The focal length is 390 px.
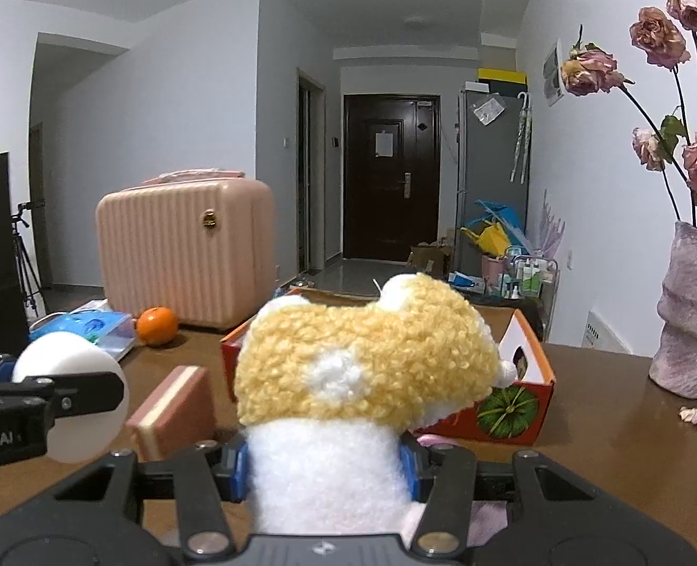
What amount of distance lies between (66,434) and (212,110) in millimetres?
3063

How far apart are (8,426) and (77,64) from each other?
14.826 ft

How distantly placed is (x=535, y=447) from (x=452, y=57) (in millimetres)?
4640

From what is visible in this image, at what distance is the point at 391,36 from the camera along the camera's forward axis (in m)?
3.73

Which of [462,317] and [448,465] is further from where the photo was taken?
[462,317]

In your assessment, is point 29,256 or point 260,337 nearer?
point 260,337

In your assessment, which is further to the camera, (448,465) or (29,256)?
(29,256)

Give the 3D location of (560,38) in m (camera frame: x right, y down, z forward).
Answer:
(1.142, -1.358, 1.579)

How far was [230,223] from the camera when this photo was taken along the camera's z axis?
1.766ft

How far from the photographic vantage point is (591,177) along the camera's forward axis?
4.592 feet

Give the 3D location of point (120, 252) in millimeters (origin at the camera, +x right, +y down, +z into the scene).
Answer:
(-386, -62, 589)

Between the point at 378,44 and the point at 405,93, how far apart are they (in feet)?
2.29

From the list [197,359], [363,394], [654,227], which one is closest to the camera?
[363,394]

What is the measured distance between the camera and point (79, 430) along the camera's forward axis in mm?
138

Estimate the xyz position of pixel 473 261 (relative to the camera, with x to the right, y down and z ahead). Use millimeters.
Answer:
(973, -185, 2970)

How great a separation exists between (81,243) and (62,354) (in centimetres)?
413.6

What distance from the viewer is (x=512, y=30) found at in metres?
2.78

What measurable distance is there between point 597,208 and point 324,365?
64.07 inches

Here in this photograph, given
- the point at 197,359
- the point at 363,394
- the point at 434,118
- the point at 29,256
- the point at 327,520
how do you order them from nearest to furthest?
the point at 327,520
the point at 363,394
the point at 197,359
the point at 29,256
the point at 434,118

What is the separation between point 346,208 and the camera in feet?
16.23

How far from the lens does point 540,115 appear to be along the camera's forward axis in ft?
7.46

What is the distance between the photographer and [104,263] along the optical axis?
60.4 centimetres

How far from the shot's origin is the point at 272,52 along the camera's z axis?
2744 millimetres
